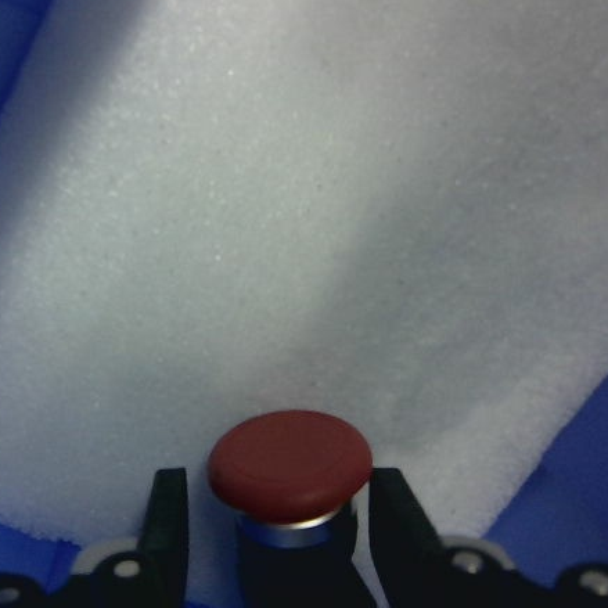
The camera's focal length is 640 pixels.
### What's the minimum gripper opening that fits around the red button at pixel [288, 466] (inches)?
about 1.4 in

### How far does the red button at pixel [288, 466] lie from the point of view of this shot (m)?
about 0.142 m

